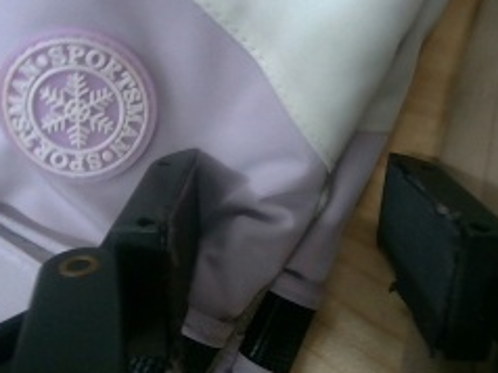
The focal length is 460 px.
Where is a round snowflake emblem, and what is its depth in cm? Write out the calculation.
Position in the image: (76, 84)
Edge pixels: (1, 105), (153, 105)
Size in the image = 153 - 1 = 152 px
Real size ≈ 3.3 cm
Depth = focal length · real size / size in the image = 460 · 3.3 / 152 = 10.0 cm
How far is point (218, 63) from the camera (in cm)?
9.6
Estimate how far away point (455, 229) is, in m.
0.067
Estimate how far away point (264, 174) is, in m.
0.093
